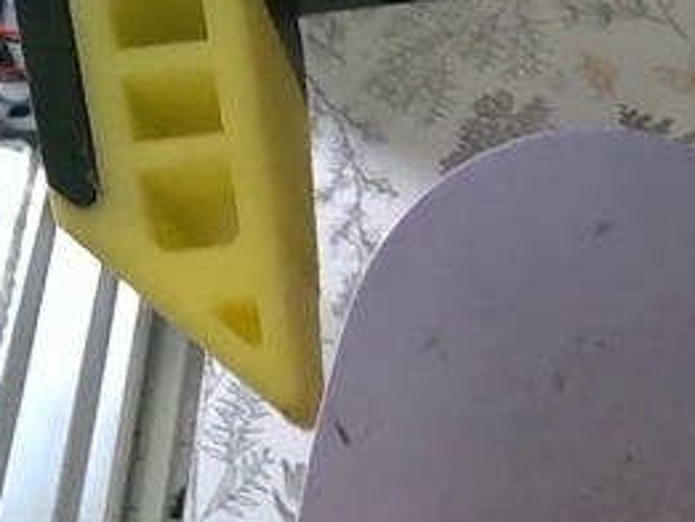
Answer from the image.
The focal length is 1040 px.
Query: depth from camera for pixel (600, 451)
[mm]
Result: 74
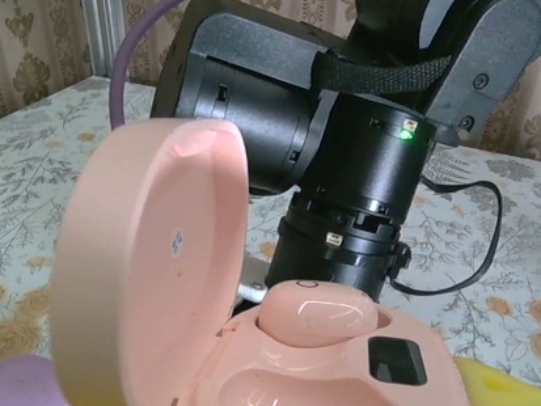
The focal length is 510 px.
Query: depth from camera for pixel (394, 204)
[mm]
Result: 226
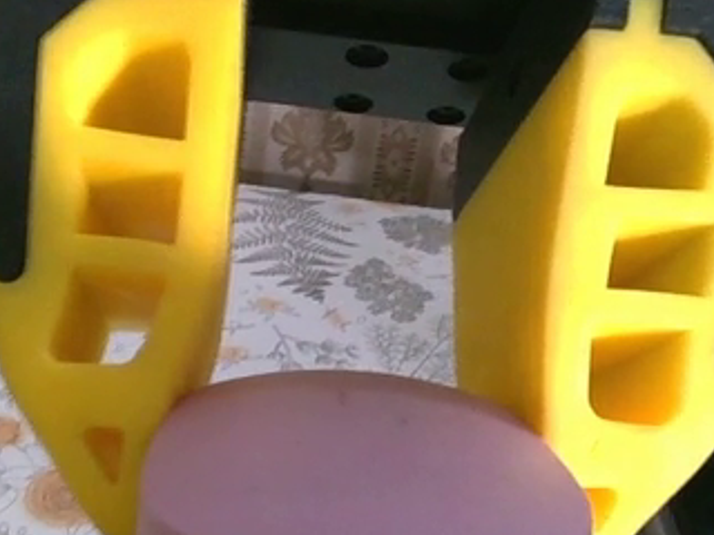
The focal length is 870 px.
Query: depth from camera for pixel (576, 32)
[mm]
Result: 94
